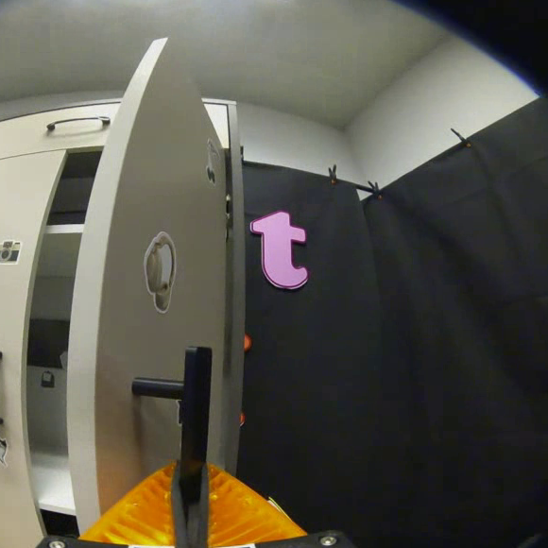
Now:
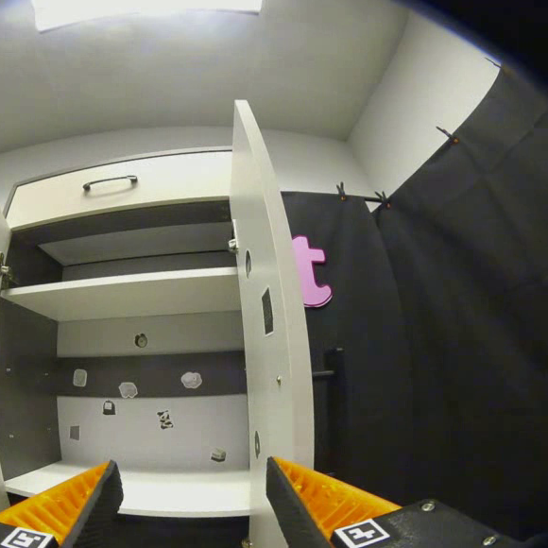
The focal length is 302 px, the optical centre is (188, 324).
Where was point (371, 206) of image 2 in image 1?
[362, 194]
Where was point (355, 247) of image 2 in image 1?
[338, 233]
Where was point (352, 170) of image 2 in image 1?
[347, 159]
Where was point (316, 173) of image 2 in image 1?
[307, 155]
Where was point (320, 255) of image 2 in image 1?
[301, 235]
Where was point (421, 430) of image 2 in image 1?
[382, 436]
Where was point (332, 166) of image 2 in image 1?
[325, 151]
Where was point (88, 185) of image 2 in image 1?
[53, 125]
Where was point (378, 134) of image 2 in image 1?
[383, 129]
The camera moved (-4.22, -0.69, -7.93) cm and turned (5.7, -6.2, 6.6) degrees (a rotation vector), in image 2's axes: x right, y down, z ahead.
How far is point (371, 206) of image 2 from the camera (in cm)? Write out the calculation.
Match in image 1: (362, 194)
Lens distortion: too large to triangulate
Depth by eye ≈ 100.6 cm
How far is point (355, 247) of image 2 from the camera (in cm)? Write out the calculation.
Match in image 1: (338, 233)
Lens distortion: too large to triangulate
Depth by eye ≈ 92.2 cm
